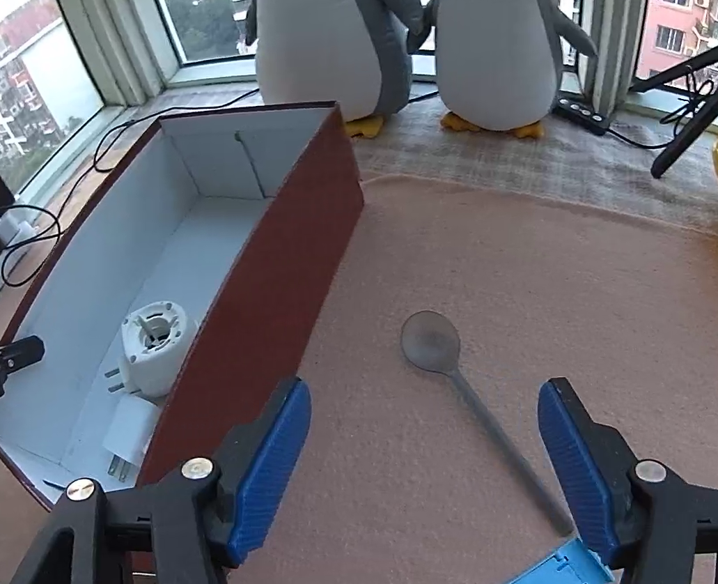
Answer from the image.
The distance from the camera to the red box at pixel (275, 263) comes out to 24.7 centimeters.
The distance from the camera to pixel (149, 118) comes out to 59.2 centimeters.
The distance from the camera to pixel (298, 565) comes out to 21.4 centimeters.
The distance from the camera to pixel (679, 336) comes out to 23.4 centimeters.
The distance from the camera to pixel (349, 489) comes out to 23.5 centimeters.
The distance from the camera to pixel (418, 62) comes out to 47.4 centimeters.
